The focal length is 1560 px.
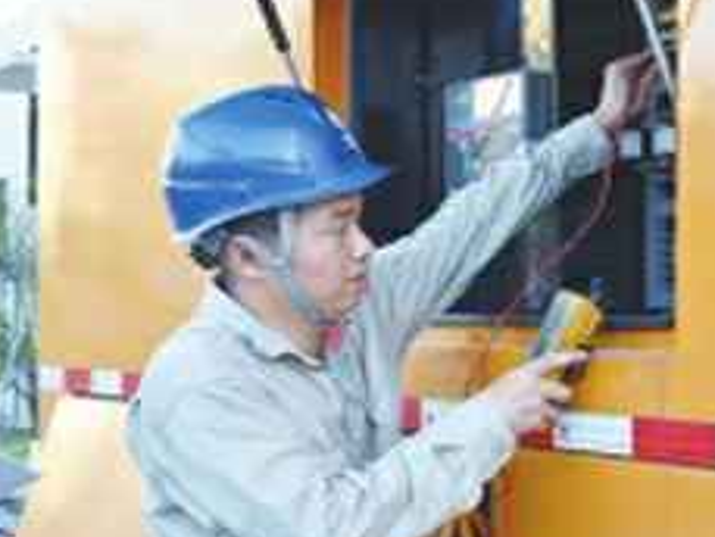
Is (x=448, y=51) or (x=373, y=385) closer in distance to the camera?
(x=373, y=385)

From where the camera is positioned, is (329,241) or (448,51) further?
(448,51)

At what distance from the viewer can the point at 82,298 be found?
352 cm

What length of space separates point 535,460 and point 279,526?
0.41 meters

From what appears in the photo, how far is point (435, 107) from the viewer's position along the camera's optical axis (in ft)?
9.86

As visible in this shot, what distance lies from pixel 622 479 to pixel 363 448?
0.46 m

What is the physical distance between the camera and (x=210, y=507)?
221 cm

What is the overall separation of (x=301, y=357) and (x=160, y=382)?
0.69ft

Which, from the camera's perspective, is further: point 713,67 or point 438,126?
point 438,126

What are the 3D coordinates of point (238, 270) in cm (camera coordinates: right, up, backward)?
(-18, 0, -236)

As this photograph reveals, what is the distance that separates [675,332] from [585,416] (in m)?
0.20

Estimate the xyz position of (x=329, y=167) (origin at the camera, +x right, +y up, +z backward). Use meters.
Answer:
(-0.04, 0.15, -2.30)

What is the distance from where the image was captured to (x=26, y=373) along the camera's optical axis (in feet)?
54.6

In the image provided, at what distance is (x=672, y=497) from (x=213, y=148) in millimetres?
843

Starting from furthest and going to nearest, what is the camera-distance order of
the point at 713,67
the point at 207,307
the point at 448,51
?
the point at 448,51
the point at 207,307
the point at 713,67

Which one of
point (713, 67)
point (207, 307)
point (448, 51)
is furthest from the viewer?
point (448, 51)

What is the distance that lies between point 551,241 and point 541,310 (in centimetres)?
21

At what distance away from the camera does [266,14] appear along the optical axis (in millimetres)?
2895

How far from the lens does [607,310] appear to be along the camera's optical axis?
2409 millimetres

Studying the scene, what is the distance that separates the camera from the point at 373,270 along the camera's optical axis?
2513 mm

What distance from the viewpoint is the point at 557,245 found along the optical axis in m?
2.76

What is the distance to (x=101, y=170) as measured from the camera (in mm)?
3449

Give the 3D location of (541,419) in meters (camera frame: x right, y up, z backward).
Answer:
(0.25, -0.21, -2.14)
